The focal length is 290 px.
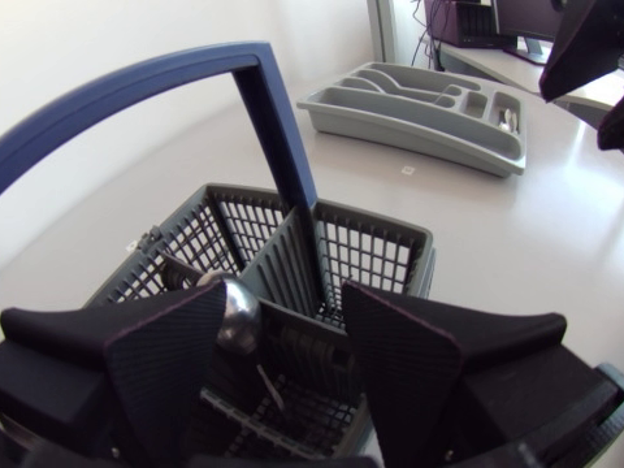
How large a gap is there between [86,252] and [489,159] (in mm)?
568

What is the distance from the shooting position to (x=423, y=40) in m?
1.065

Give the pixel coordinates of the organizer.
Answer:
[425, 124]

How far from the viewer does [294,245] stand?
157 millimetres

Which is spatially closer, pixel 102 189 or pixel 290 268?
pixel 290 268

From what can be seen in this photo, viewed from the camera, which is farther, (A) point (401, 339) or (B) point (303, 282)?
(B) point (303, 282)

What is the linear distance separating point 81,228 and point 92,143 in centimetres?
18.9

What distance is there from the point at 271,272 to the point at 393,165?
0.948 ft

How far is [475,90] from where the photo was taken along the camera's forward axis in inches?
17.32

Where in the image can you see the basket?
(385,254)

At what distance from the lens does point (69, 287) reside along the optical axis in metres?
0.294

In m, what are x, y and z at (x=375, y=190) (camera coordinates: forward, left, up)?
(0.346, -0.076, 0.051)

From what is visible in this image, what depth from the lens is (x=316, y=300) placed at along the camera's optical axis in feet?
0.625

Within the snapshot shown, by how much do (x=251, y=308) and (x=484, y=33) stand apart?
1.320m

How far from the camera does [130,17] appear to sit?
1.268ft

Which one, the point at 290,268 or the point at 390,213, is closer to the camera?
the point at 290,268

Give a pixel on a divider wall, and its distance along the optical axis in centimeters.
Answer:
[294, 265], 16.1 centimeters

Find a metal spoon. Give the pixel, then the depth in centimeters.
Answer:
[237, 316], 11.4 centimeters

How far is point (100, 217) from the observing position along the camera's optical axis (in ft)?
1.319

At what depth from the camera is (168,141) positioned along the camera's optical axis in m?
0.584

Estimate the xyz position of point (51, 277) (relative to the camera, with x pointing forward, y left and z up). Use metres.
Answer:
(0.313, 0.389, -0.076)
